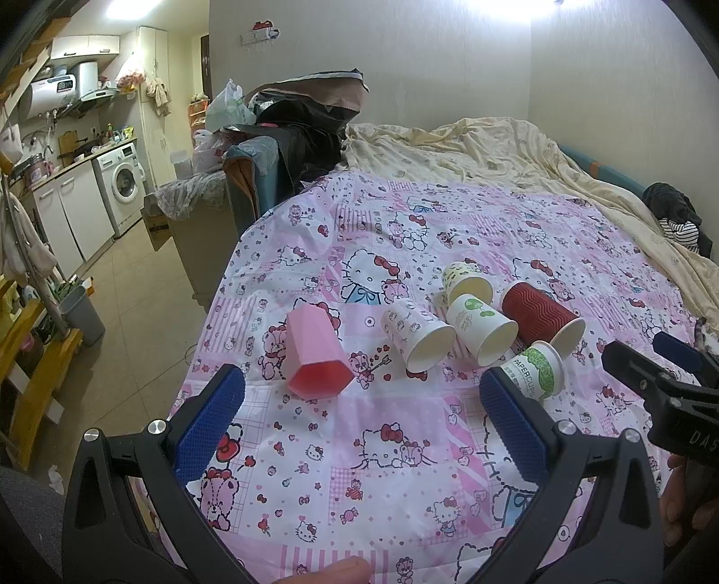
1. I'd like to know which is nearer the camera: pixel 503,451 or pixel 434,66. Tell me briefly.
Looking at pixel 503,451 and pixel 434,66, what sits nearer the lens is pixel 503,451.
2. At what distance from the camera does the pink cloth at 387,467 appear? Tell me briefly.
Seen from the camera, the pink cloth at 387,467 lies at a depth of 21.9 cm.
3. Find the real distance, not the image one, between pixel 503,451 and pixel 427,145. Tell me briefly.
distance from pixel 503,451 to pixel 427,145 is roughly 145.1 cm
